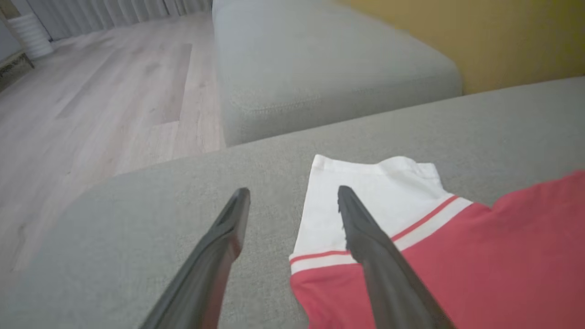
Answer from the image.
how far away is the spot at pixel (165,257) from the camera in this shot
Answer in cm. Approx. 19.5 centimetres
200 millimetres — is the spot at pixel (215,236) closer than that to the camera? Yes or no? Yes
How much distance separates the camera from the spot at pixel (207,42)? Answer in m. Approx. 1.831 metres
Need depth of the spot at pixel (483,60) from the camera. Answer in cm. Approx. 49.1 centimetres
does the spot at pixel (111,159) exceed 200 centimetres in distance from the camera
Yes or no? No
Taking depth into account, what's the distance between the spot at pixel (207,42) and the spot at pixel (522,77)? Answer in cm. Approx. 203.0 centimetres
